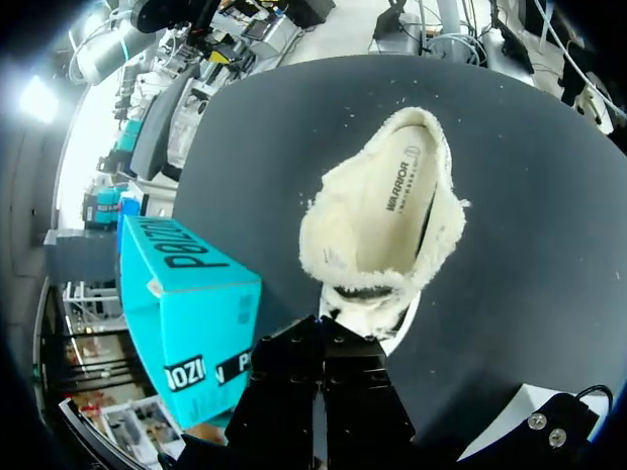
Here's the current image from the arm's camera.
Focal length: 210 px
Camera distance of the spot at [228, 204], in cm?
roughly 36.6 cm
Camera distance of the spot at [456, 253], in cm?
roughly 18.0 cm
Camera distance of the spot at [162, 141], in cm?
roughly 82.2 cm
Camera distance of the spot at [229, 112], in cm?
roughly 41.3 cm
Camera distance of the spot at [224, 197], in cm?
roughly 37.5 cm
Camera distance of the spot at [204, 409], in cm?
roughly 23.3 cm
